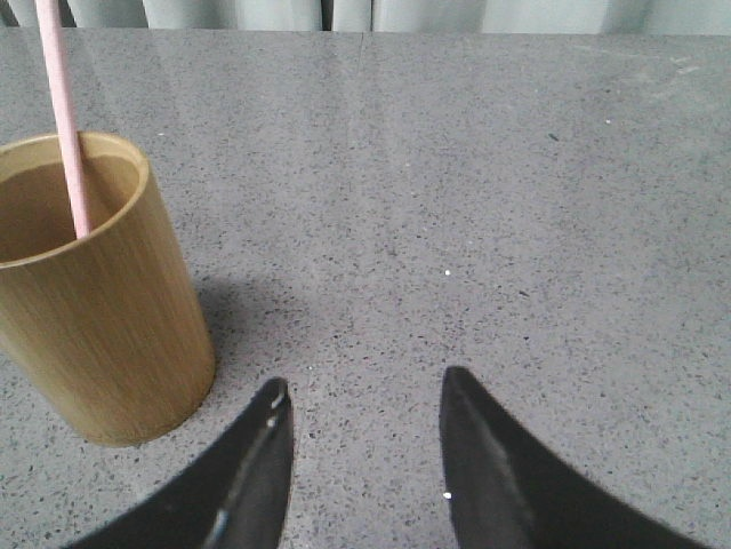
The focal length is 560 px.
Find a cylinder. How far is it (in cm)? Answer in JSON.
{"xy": [103, 333], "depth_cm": 21.8}
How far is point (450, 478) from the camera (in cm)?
10.4
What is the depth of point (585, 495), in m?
0.07
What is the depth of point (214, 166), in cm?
43.6
